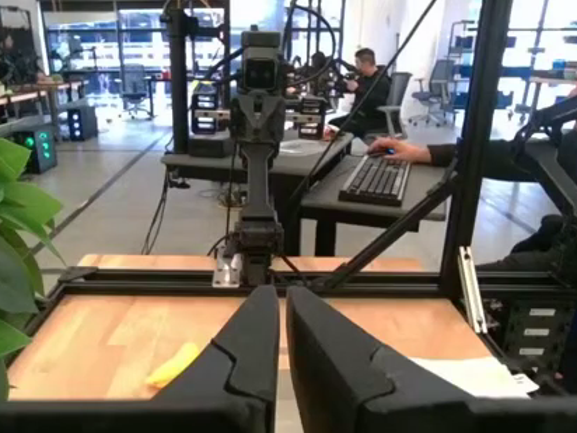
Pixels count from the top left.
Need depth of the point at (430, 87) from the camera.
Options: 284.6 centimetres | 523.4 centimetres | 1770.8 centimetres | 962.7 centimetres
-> 523.4 centimetres
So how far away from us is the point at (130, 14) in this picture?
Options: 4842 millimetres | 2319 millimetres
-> 4842 millimetres
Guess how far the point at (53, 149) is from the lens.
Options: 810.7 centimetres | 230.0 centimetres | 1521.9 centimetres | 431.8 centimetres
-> 431.8 centimetres
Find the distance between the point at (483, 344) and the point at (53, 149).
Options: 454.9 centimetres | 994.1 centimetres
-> 454.9 centimetres
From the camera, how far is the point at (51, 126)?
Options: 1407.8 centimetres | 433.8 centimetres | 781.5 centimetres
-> 433.8 centimetres
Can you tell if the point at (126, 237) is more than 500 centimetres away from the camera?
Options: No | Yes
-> No
